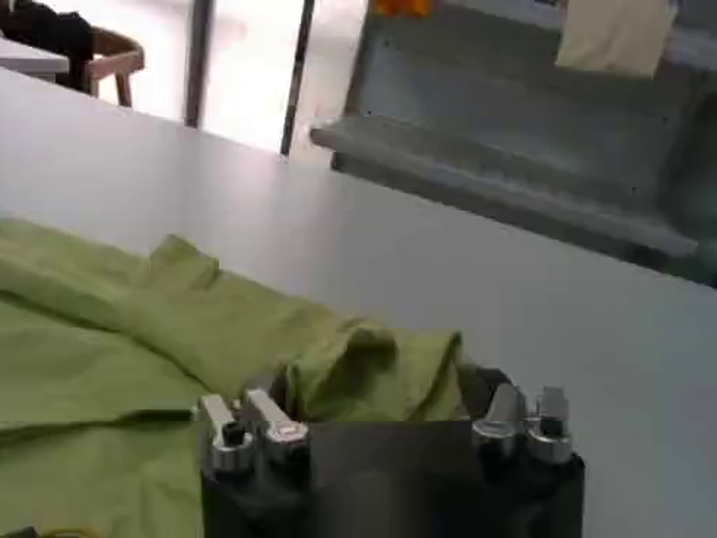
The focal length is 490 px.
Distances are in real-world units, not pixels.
Prompt: Determine the distance from point (35, 364) to point (32, 388). Roughly is fine. Spell it out.
Response: Fourteen millimetres.

Prompt: point (32, 388) or point (523, 34) nearer to camera
Response: Point (32, 388).

Prompt: Point (615, 244) — depth? Roughly is fine. Spell it out.
Response: One thousand three hundred ninety-two millimetres.

Prompt: Find which of point (40, 130) and point (497, 163) lies farther from the camera.
Response: Point (497, 163).

